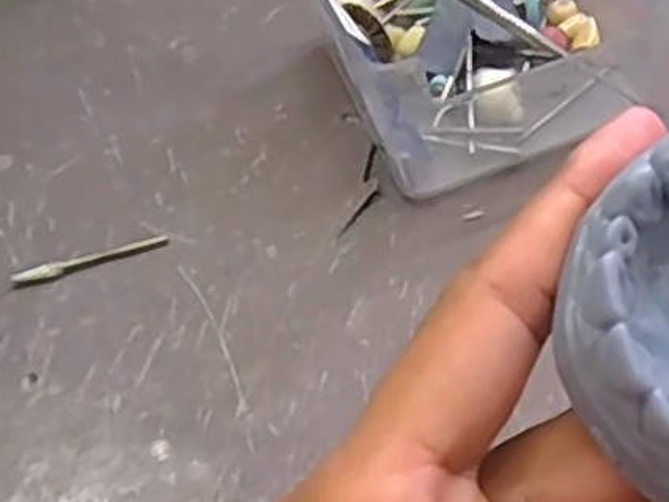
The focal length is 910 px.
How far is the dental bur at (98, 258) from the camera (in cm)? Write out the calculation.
Edge pixels: (10, 282), (168, 242)
Actual size: about 4.7 cm
Size in the image = sqrt((168 - 10)^2 + (282 - 242)^2) = 163 px
Distance = focal length * actual size / size in the image = 910 * 4.7 / 163 = 26.2 cm
